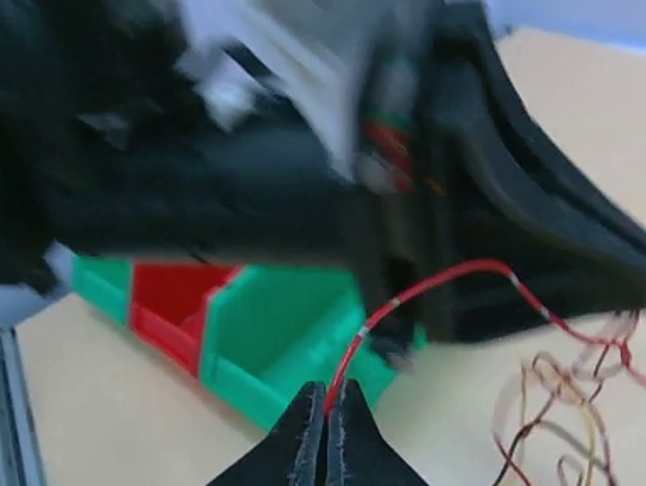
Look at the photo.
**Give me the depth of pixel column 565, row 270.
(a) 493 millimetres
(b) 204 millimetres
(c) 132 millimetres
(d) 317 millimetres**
(b) 204 millimetres

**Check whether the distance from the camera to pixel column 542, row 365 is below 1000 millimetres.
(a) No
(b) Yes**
(b) Yes

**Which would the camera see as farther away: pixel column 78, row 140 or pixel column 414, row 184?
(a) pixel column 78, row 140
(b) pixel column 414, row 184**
(a) pixel column 78, row 140

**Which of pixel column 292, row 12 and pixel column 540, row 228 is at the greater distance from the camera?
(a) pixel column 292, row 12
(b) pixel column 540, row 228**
(b) pixel column 540, row 228

